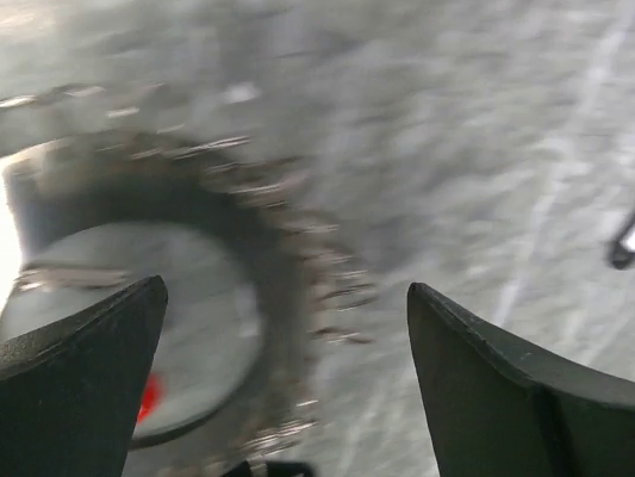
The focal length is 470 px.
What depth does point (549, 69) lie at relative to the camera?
0.18m

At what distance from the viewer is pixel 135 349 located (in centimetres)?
12.2

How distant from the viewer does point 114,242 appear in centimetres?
14.3

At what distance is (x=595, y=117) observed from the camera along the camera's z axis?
7.77 inches

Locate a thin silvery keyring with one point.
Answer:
(302, 256)

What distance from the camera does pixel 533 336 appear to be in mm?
233

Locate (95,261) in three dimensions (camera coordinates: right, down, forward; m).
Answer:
(-0.069, 0.007, 0.143)

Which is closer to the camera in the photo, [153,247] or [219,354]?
[153,247]

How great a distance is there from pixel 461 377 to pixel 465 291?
0.371 feet

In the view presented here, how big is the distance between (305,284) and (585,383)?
11.2 cm

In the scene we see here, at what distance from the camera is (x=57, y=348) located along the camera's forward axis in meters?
0.09

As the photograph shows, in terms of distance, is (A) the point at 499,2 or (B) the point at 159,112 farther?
(A) the point at 499,2

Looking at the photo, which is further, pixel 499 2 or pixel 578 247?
pixel 578 247

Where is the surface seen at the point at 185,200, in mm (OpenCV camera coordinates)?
(-42, -12, 147)

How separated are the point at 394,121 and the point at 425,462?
17.4 cm

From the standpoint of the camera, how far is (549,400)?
0.210 feet

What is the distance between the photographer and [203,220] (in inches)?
5.95

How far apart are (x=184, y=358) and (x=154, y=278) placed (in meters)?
0.04
